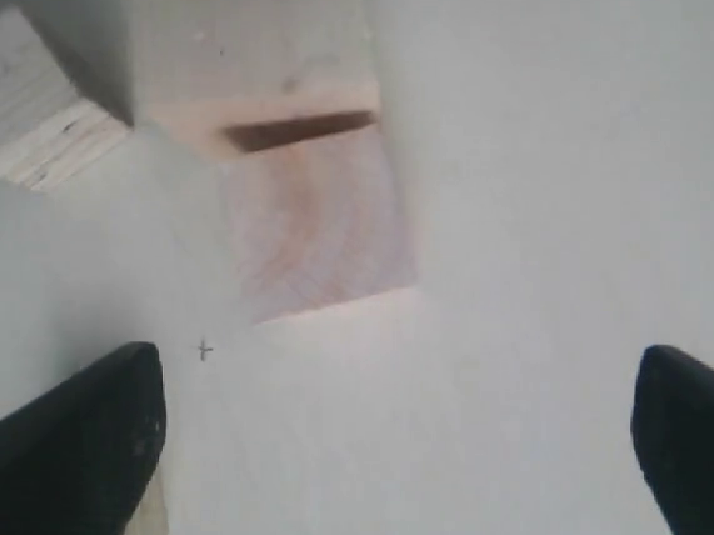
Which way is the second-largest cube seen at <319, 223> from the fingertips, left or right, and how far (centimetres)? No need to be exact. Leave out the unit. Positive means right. -3
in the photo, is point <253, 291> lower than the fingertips no
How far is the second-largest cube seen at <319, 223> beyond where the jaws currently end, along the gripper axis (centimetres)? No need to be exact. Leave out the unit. 10
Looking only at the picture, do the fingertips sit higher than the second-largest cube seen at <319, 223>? no
